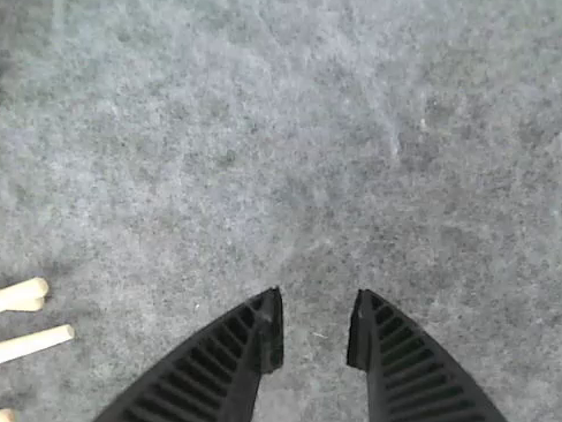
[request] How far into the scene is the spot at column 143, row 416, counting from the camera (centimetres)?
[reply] 9.0
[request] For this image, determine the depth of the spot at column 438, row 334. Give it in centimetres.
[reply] 14.6
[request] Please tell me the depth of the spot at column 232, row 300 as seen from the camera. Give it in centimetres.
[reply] 15.0
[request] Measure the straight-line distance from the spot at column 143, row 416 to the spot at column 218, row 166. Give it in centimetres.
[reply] 7.8
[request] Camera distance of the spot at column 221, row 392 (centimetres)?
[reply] 9.8
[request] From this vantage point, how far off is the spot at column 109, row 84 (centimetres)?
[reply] 15.4
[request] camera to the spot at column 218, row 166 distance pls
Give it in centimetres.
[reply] 15.2
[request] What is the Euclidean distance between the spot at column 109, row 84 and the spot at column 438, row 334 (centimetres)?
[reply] 11.8
